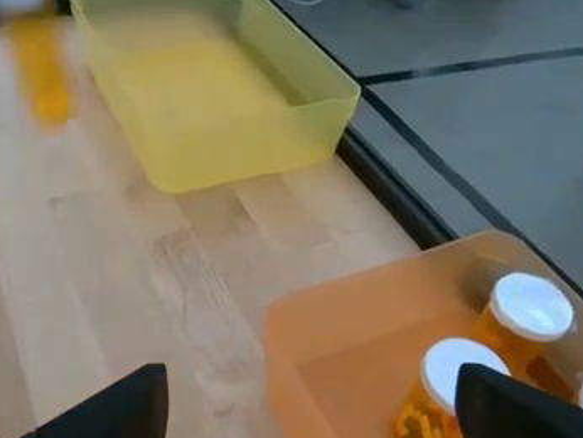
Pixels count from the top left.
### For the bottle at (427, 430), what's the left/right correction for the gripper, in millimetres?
86 millimetres to the right.

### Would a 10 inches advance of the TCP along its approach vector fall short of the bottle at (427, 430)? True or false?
False.

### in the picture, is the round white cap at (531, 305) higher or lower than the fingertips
Higher.

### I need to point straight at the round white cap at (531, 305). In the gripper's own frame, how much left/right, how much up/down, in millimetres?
143 millimetres to the right, 60 millimetres down.

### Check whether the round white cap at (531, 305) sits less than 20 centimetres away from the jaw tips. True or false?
False.

